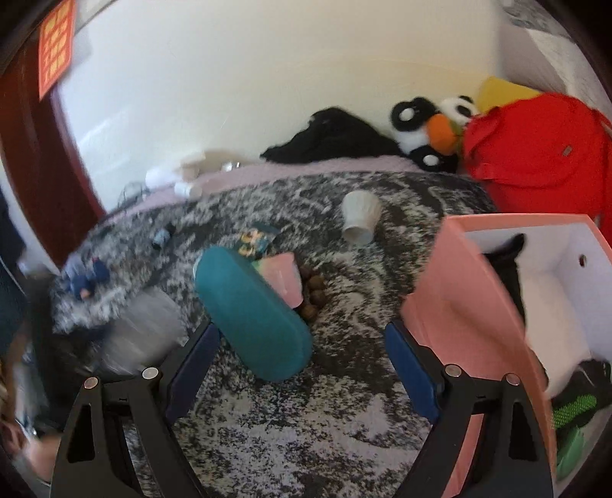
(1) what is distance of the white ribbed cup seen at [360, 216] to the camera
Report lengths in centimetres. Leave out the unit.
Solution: 30.4
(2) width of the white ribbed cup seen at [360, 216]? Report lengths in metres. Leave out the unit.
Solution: 0.052
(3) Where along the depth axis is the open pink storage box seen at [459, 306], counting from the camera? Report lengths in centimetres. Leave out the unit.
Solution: 13.3
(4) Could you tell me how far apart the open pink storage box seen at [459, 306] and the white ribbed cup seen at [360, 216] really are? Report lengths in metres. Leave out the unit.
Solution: 0.195
